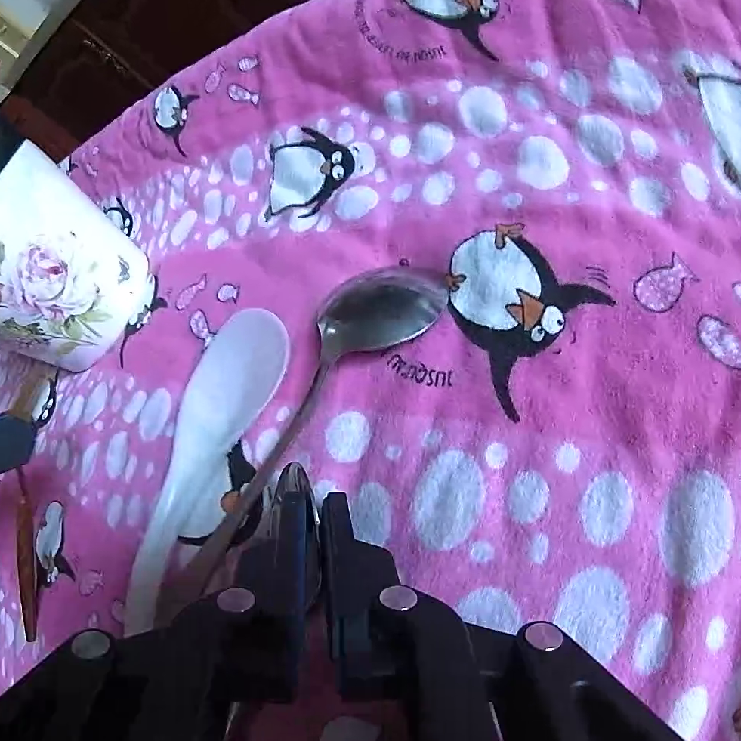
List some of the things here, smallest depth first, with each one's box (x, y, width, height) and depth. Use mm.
1. metal spoon: [156, 267, 292, 360]; 144 mm
2. white plastic rice paddle: [124, 309, 166, 326]; 169 mm
3. wooden utensil: [15, 468, 23, 174]; 217 mm

